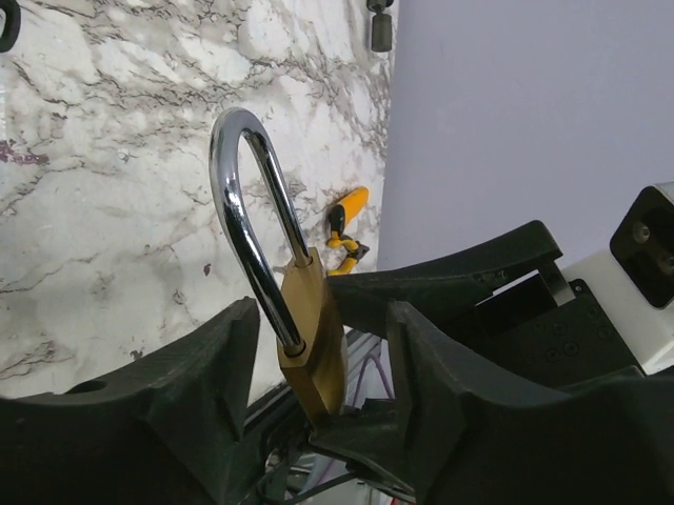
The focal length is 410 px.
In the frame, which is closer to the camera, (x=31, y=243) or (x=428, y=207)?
(x=31, y=243)

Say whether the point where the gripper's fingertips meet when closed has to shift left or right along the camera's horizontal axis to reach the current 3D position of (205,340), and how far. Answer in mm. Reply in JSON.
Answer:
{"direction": "left", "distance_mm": 27}

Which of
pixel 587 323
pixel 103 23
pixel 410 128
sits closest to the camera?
pixel 587 323

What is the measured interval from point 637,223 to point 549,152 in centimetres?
53.0

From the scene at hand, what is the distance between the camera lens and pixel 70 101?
0.649 ft

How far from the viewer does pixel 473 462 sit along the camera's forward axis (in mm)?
58

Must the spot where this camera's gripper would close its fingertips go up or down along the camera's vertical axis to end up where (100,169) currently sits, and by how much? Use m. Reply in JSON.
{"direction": "up", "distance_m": 0.066}

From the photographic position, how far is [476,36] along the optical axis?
66.2 cm

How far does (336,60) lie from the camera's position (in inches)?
18.65

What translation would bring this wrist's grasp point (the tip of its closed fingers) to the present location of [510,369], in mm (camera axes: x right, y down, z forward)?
(84, 33, 39)

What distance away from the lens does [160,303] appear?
0.883ft

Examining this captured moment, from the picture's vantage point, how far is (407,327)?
113mm

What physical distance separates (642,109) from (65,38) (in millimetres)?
705

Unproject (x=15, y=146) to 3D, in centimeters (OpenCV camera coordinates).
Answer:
(-14.2, -4.9, 17.8)

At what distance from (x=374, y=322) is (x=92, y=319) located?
0.154 meters

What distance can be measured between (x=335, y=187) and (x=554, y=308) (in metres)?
0.362

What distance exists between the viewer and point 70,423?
45mm

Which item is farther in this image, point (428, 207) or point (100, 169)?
point (428, 207)

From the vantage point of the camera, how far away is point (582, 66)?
0.614 m

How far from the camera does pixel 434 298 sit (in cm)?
20.0

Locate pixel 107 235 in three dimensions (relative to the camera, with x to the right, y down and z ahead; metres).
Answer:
(-0.128, -0.012, 0.226)

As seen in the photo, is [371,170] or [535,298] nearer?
[535,298]

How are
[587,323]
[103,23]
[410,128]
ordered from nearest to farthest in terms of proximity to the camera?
[587,323], [103,23], [410,128]

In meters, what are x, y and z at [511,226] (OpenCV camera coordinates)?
(0.279, -0.051, 0.673)

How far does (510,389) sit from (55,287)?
0.216m

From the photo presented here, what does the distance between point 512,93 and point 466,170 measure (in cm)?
13.8

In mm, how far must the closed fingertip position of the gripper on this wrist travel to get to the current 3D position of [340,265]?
411
